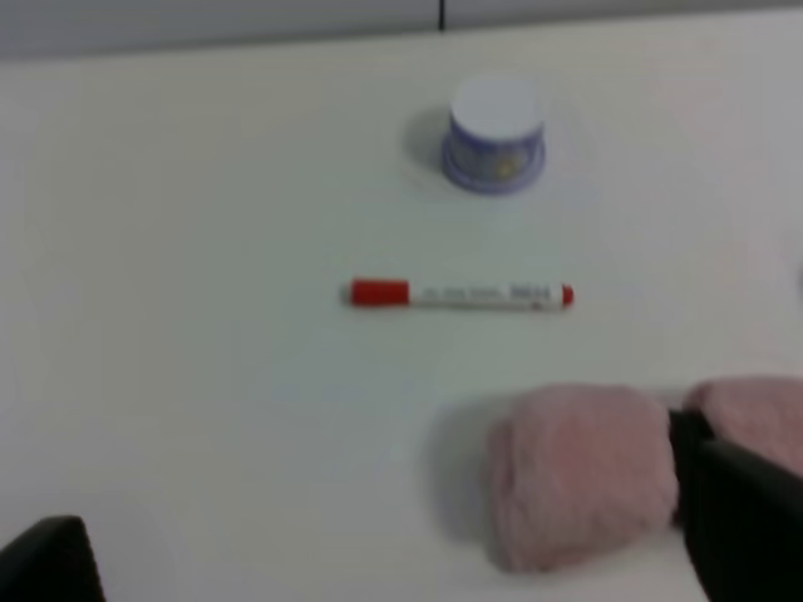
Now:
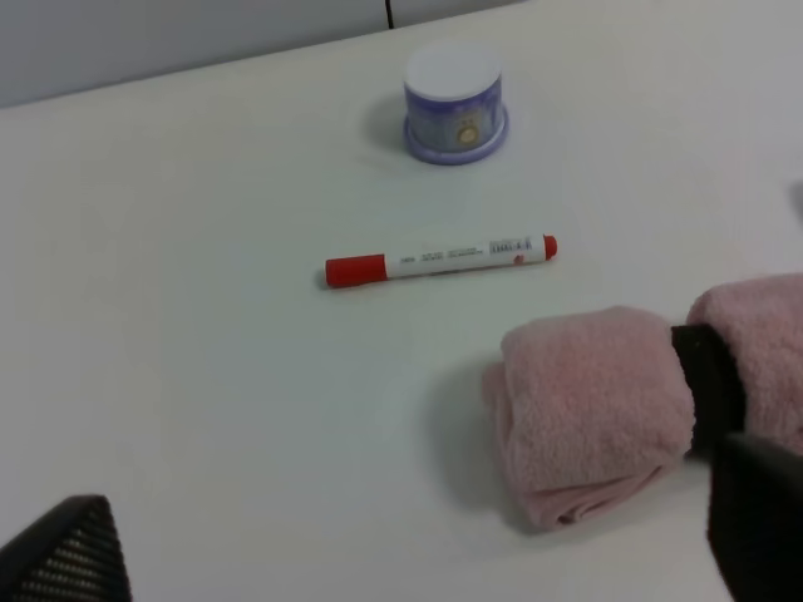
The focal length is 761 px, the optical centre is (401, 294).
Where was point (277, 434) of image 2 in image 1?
[294, 450]
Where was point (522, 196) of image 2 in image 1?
[547, 236]
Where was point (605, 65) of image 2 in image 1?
[645, 103]
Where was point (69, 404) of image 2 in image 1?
[103, 392]
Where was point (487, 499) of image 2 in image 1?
[479, 542]
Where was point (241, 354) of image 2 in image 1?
[266, 363]
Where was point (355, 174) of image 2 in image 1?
[390, 188]
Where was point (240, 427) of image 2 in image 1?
[260, 437]
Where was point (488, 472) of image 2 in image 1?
[483, 515]
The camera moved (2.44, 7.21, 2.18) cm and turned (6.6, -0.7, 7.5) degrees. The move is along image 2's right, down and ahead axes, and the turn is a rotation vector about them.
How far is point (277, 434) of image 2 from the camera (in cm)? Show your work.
Same point in image 1: (294, 450)
Lens distortion: small
Corrected for the turn = (294, 450) rotated by (-6.6, 0.7, -7.5) degrees = (328, 556)
Parallax in y = 556 - 434 = 122 px
Pixels from centre = 556 - 294 = 262 px
Depth = (focal length * move down - pixels from centre * move ahead) / parallax = (761 * 7.21 - 262 * 2.18) / 122 = (5486.81 - 571.16) / 122 = 4915.65 / 122 = 40.3 cm
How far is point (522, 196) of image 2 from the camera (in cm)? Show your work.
Same point in image 1: (547, 236)
Lens distortion: small
Corrected for the turn = (547, 236) rotated by (-6.6, 0.7, -7.5) degrees = (553, 304)
Parallax in y = 304 - 196 = 108 px
Pixels from centre = 304 - 294 = 10 px
Depth = (focal length * move down - pixels from centre * move ahead) / parallax = (761 * 7.21 - 10 * 2.18) / 108 = (5486.81 - 21.8) / 108 = 5465.01 / 108 = 50.6 cm
